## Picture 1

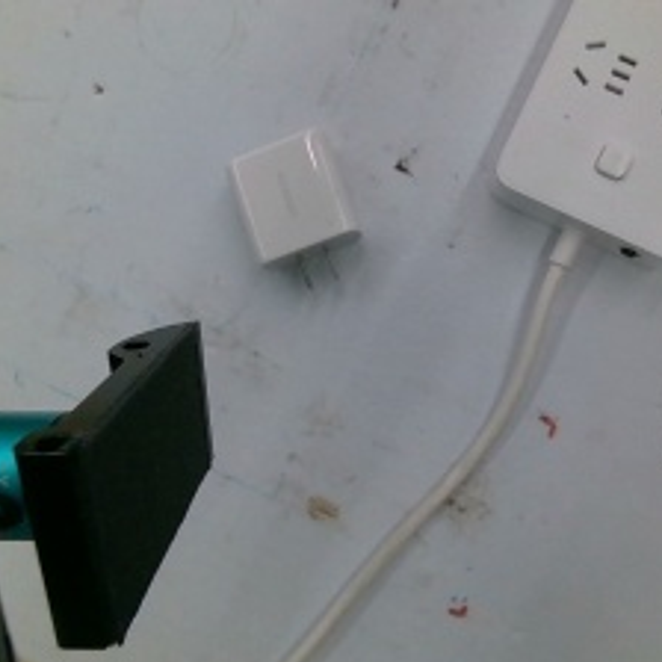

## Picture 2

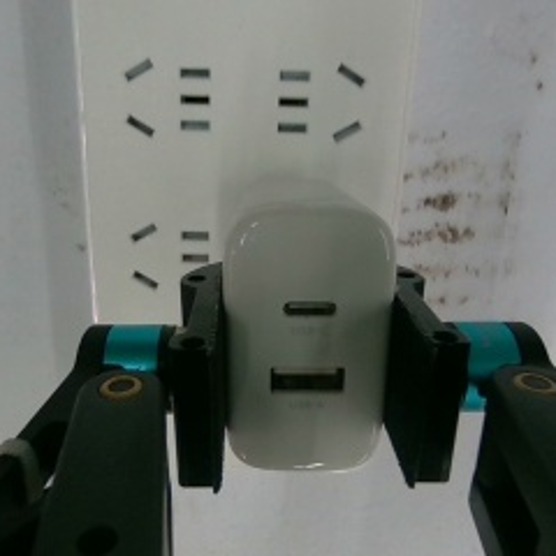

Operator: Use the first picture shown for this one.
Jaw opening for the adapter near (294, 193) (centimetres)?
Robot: Around 4.5cm across.
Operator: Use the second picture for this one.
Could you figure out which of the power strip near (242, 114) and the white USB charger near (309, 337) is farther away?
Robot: The power strip lies farther out.
